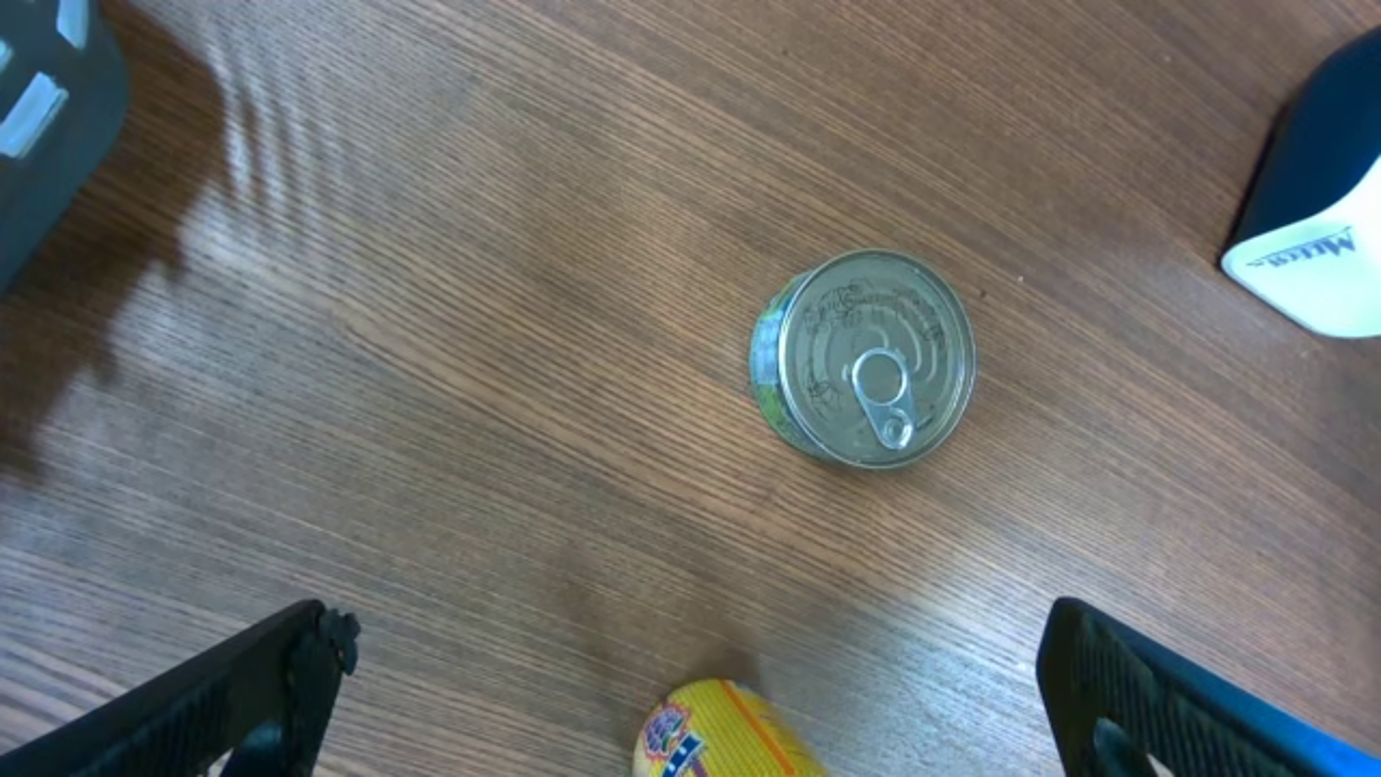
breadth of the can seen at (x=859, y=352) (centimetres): 8.1
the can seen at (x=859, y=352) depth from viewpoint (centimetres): 24.3
